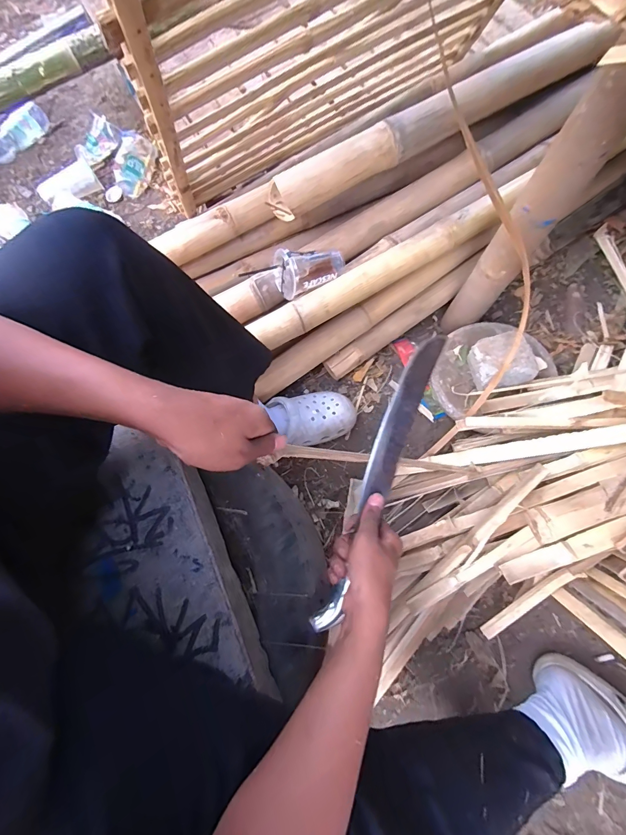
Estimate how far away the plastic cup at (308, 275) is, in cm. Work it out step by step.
Edge pixels: (273, 266), (344, 266)
True size ≈ 13.8 cm
Apparent size = 344 - 273 = 71 px
Focal length ≈ 370 px
Distance = focal length * true size / apparent size = 370 * 13.8 / 71 = 71.9 cm
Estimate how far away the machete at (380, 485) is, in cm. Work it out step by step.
Edge pixels: (430, 337), (320, 633)
True size ≈ 40.1 cm
Apparent size = sqrt((430 - 320)^2 + (633 - 337)^2) = 316 px
Distance = focal length * true size / apparent size = 370 * 40.1 / 316 = 47.0 cm
